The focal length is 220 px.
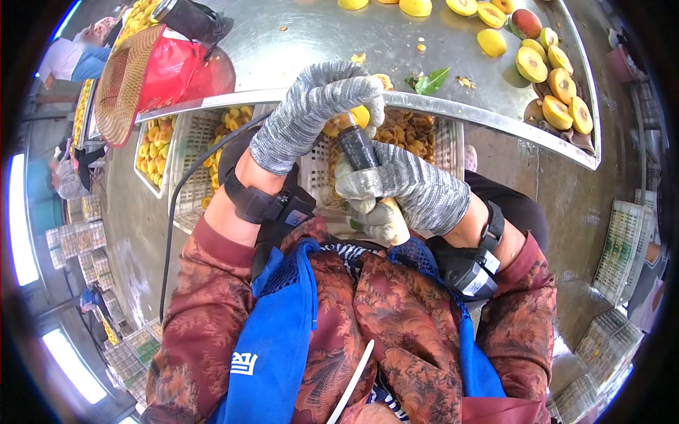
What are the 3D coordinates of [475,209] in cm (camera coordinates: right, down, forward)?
(12.8, 0.6, 18.2)

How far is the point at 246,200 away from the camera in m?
0.20

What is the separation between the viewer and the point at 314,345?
144mm

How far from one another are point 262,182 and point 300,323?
0.425 ft

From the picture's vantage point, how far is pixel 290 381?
102 millimetres

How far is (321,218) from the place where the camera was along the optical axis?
396 mm

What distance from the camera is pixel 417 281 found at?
0.22 m

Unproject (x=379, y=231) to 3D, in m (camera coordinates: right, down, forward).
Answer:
(0.031, 0.023, 0.178)

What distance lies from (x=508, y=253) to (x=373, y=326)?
0.16 metres

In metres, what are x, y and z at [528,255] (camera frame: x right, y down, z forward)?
(0.204, 0.057, 0.169)

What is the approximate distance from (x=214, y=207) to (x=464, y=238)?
26.0cm

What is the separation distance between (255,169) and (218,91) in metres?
0.32

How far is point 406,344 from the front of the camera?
16.0cm

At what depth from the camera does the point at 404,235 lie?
0.640 ft

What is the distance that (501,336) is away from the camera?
15.0 centimetres

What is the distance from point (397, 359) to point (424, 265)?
195mm

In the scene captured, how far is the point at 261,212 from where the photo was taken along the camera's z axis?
0.21 m
